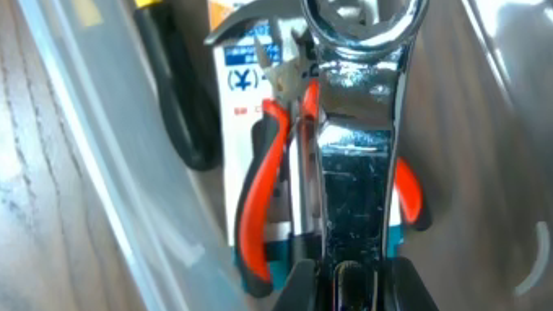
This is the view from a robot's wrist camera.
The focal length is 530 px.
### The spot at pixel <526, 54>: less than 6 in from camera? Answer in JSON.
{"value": false}

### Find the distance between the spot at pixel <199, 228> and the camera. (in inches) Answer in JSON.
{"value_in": 10.2}

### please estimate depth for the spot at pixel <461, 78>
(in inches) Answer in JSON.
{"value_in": 10.3}

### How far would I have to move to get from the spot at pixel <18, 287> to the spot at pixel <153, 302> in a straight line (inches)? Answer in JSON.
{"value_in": 2.3}

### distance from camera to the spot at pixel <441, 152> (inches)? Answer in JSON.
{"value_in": 10.4}

